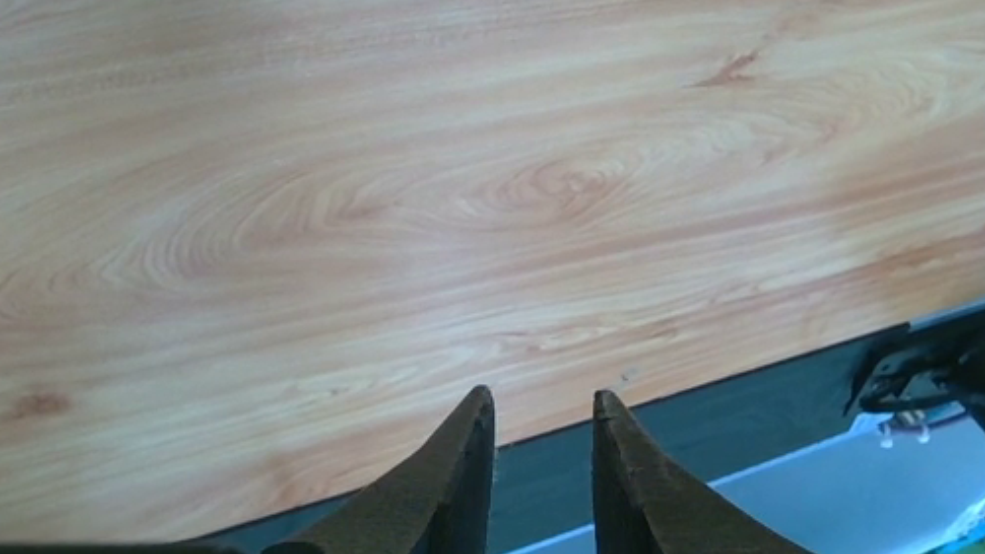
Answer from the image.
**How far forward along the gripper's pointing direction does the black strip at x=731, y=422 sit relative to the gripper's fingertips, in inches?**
6.7 inches.

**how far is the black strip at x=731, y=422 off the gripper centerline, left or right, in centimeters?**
11.4 centimeters to the right.

